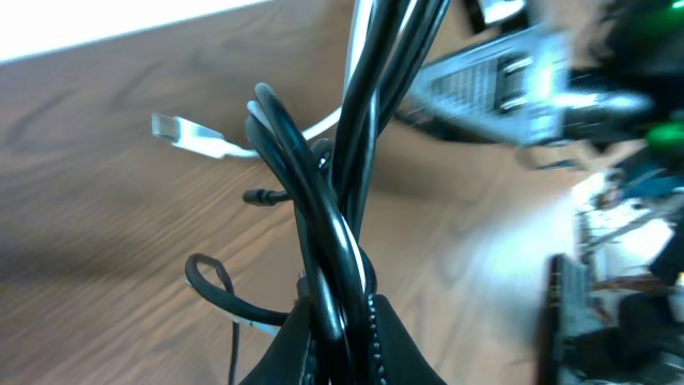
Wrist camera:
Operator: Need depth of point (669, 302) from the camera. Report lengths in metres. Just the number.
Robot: 0.38
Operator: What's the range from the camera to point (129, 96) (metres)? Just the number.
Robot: 0.42
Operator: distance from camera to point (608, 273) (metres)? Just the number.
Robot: 2.31
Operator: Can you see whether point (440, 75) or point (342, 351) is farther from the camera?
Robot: point (440, 75)
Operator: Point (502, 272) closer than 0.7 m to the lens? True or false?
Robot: true
